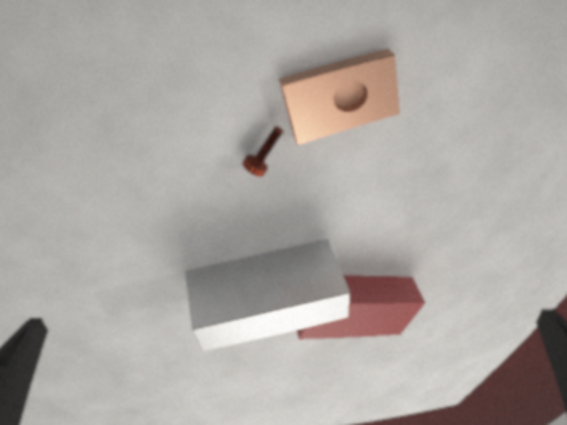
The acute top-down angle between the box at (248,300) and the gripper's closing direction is 3 degrees.
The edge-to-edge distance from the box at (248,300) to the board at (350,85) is 0.09m.
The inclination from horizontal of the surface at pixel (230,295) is 90 degrees.
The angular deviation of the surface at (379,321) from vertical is 90 degrees.
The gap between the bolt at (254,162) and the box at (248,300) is 0.07m.
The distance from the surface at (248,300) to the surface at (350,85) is 0.14m.
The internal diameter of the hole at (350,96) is 0.02m.
